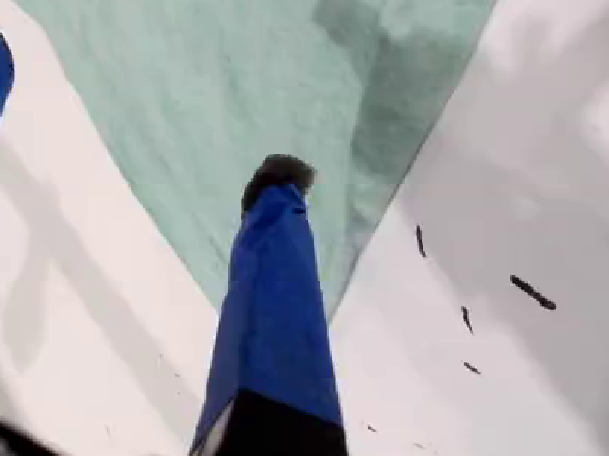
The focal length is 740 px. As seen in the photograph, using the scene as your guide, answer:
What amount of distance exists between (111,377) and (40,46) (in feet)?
0.624

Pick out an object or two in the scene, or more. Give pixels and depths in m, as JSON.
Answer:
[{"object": "tshirt", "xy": [270, 5], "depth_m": 0.277}]

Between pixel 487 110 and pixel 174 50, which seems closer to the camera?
pixel 487 110

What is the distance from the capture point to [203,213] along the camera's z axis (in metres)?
0.326

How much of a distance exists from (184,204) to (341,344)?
101 millimetres

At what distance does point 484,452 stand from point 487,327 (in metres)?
0.043

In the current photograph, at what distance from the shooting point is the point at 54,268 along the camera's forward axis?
0.441m

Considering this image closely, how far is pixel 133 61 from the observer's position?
34.5 cm

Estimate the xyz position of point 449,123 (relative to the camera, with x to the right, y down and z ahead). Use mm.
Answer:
(45, -32, 237)

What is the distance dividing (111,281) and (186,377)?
71mm

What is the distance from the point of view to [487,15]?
0.729ft

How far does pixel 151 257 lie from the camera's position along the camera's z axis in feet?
1.197

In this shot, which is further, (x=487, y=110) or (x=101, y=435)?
(x=101, y=435)

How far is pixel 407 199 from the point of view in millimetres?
252

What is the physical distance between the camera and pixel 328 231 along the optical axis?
0.909 ft

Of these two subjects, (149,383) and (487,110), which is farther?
(149,383)

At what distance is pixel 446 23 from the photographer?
0.758 feet

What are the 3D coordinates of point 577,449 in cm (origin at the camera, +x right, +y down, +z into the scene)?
(8.1, 6.6, 23.1)
